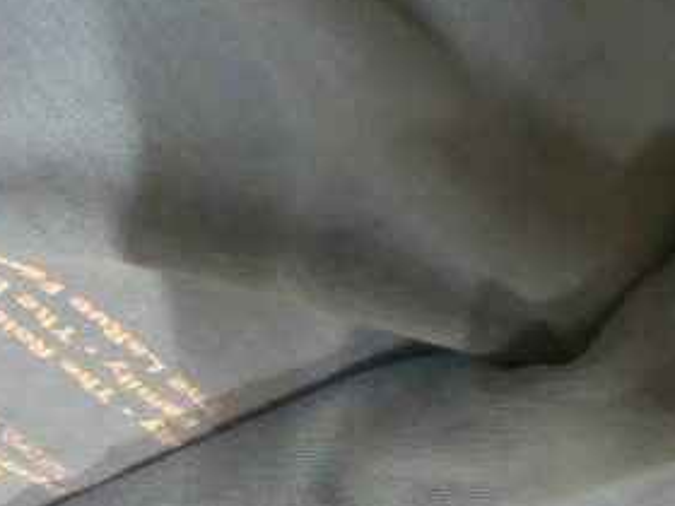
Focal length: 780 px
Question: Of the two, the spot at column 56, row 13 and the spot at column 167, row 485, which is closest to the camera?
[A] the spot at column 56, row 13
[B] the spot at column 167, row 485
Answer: A

